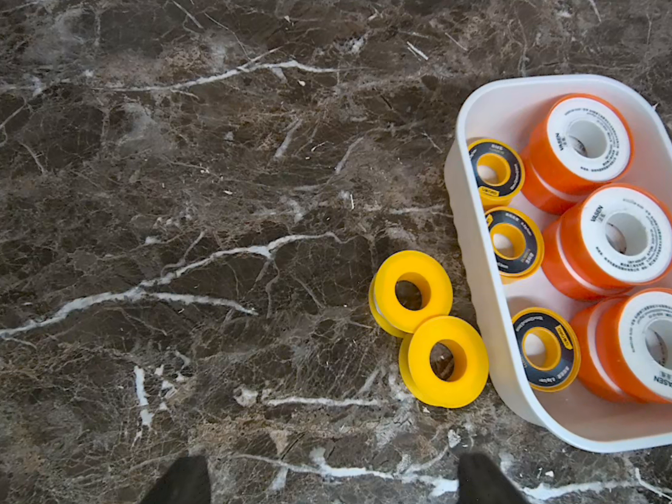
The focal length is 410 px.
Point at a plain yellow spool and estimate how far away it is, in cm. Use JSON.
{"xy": [446, 330], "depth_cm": 29.0}
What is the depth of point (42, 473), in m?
0.27
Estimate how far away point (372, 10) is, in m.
0.41
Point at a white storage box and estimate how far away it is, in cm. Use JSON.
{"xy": [502, 110], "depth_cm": 33.6}
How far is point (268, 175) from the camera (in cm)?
34.6
